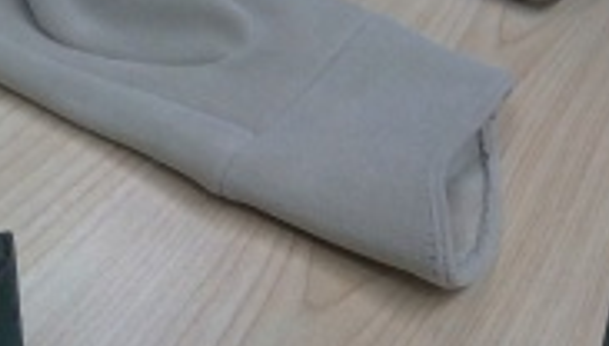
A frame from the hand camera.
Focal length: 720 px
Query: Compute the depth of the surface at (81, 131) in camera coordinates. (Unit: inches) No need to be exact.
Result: Looks like 7 in.
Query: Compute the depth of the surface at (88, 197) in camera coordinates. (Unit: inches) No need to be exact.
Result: Looks like 6 in.
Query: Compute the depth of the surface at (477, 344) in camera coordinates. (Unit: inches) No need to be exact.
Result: Looks like 6 in.
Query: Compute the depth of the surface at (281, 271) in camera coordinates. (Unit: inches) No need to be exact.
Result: Looks like 6 in.
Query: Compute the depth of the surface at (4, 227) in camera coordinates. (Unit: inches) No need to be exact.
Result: Looks like 6 in.
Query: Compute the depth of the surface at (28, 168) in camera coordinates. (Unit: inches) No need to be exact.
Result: Looks like 7 in.
